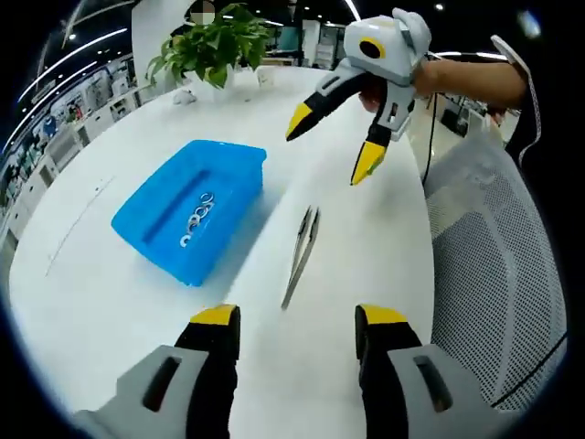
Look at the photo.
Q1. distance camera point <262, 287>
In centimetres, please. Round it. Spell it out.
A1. Seventeen centimetres

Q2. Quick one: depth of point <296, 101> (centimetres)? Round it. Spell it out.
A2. Fifty-one centimetres

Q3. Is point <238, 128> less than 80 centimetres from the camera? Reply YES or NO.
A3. YES

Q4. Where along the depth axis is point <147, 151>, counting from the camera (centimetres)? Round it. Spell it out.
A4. Thirty-two centimetres

